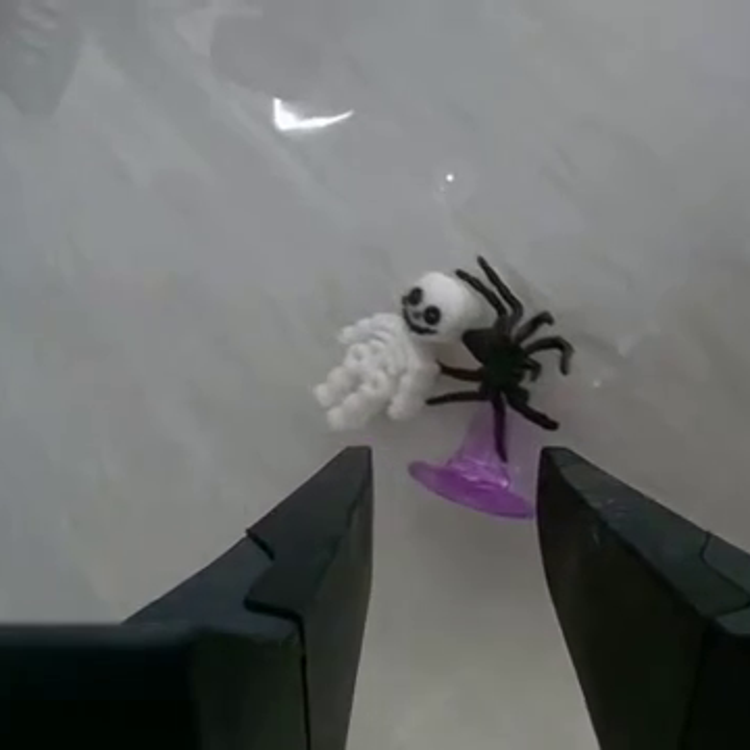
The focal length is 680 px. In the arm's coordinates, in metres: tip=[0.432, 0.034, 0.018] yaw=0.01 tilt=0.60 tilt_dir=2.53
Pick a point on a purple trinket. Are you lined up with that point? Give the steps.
Purple trinket: pixel (478, 467)
Where the gripper would land if it went straight down: (500, 478)
Gap right in the image: about -0.005 m
Gap up in the image: about 0.001 m
Image right, in the arm's axes = (cos(yaw), sin(yaw)) = (cos(0.01), sin(0.01)) = (1.000, 0.010)
Image up, in the arm's axes = (-sin(yaw), cos(yaw)) = (-0.010, 1.000)
Move = gap right * image right + gap up * image up = -0.005 * (1.000, 0.010) + 0.001 * (-0.010, 1.000) = (-0.005, 0.001) m
Target = tip + move = (0.432, 0.034) + (-0.005, 0.001) = (0.427, 0.035) m
Distance to move = sqrt((-0.005)^2 + 0.001^2) = 0.005 m
Lined up (within 0.02 m)? 0.005 < 0.02, so yes
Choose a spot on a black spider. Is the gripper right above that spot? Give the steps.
Black spider: pixel (498, 359)
Where the gripper would land if it went straight down: (500, 478)
Gap right in the image: about 0.000 m
Gap up in the image: about 0.021 m
Image right, in the arm's axes = (cos(yaw), sin(yaw)) = (cos(0.01), sin(0.01)) = (1.000, 0.010)
Image up, in the arm's axes = (-sin(yaw), cos(yaw)) = (-0.010, 1.000)
Move = gap right * image right + gap up * image up = 0.000 * (1.000, 0.010) + 0.021 * (-0.010, 1.000) = (0.000, 0.021) m
Target = tip + move = (0.432, 0.034) + (0.000, 0.021) = (0.432, 0.055) m
Distance to move = sqrt(0.000^2 + 0.021^2) = 0.021 m
Lined up (within 0.02 m)? 0.021 >= 0.02, so no
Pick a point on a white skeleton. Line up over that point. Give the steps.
White skeleton: pixel (394, 357)
Where the gripper would land if it went straight down: (500, 478)
Gap right in the image: about -0.018 m
Gap up in the image: about 0.021 m
Image right, in the arm's axes = (cos(yaw), sin(yaw)) = (cos(0.01), sin(0.01)) = (1.000, 0.010)
Image up, in the arm's axes = (-sin(yaw), cos(yaw)) = (-0.010, 1.000)
Move = gap right * image right + gap up * image up = -0.018 * (1.000, 0.010) + 0.021 * (-0.010, 1.000) = (-0.018, 0.021) m
Target = tip + move = (0.432, 0.034) + (-0.018, 0.021) = (0.414, 0.055) m
Distance to move = sqrt((-0.018)^2 + 0.021^2) = 0.028 m
Lined up to begin with (within 0.02 m)? 0.028 >= 0.02, so no
